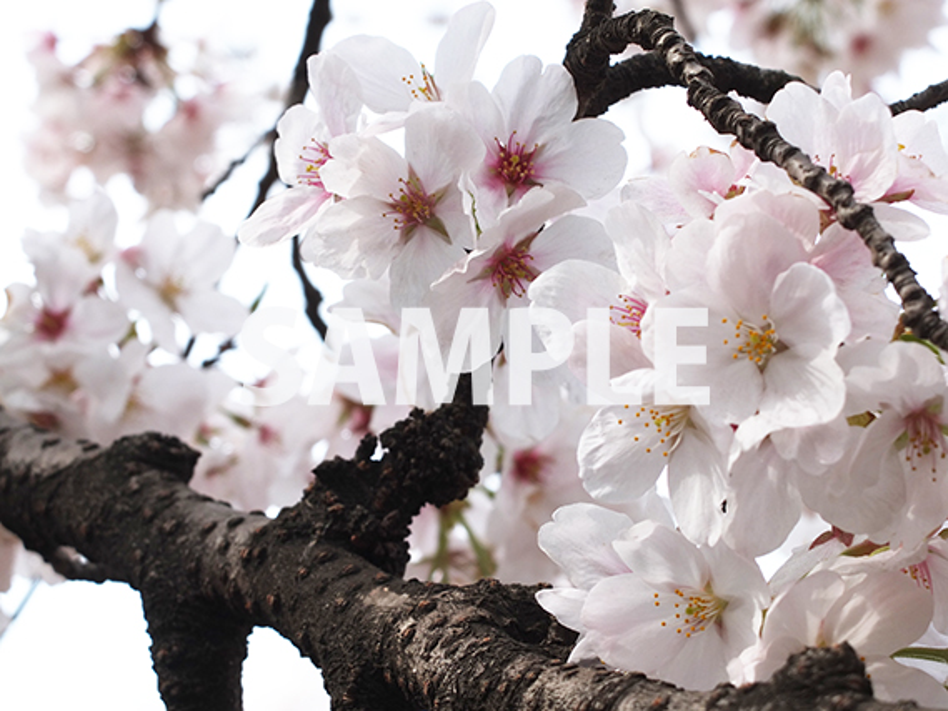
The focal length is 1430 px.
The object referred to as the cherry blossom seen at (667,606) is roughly 4 cm long.
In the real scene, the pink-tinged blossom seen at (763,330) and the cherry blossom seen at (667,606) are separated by 5 cm, point to point.
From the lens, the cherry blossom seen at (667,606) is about 25 cm away.
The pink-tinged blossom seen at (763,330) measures 3 cm across.
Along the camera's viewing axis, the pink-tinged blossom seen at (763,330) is 23 cm out.
